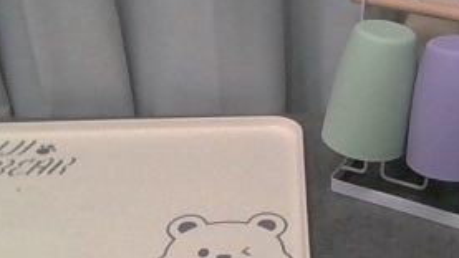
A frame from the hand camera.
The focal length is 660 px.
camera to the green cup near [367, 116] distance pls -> 22.4 inches
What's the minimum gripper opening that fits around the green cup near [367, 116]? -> 2.8 inches
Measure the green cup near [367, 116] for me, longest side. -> 4.8 inches
